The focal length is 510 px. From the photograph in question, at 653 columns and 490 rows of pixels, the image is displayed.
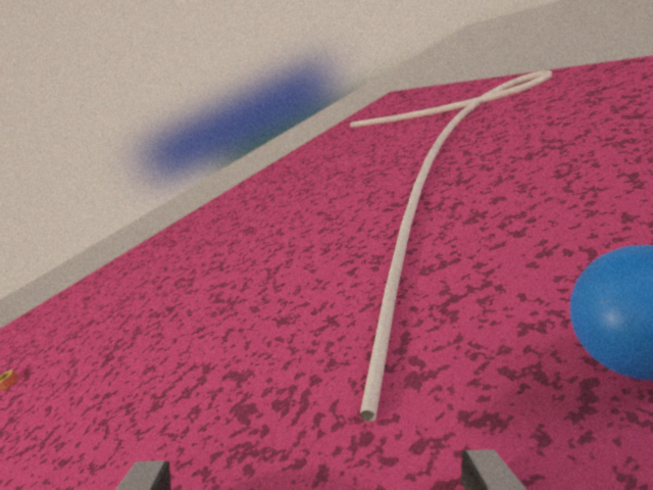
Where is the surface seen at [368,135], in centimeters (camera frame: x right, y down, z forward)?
(4.3, -11.2, 52.8)

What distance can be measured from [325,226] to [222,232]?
12.7 cm

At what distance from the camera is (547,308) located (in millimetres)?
201

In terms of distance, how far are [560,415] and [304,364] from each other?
0.11 metres

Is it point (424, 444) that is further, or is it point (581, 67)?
point (581, 67)

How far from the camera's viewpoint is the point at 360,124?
1.860ft

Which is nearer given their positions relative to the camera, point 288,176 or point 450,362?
point 450,362

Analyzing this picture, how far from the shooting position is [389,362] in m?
0.21

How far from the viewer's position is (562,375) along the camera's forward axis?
171 millimetres

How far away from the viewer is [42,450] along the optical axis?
270mm

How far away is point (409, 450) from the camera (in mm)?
171

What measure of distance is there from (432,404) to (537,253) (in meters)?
0.09

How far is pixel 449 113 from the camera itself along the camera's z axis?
1.554 ft

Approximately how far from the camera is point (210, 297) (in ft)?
1.14

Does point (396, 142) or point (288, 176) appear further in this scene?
point (288, 176)

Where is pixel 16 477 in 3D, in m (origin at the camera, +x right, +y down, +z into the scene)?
(-0.155, 0.117, 0.258)

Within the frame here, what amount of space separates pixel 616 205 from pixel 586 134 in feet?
0.31
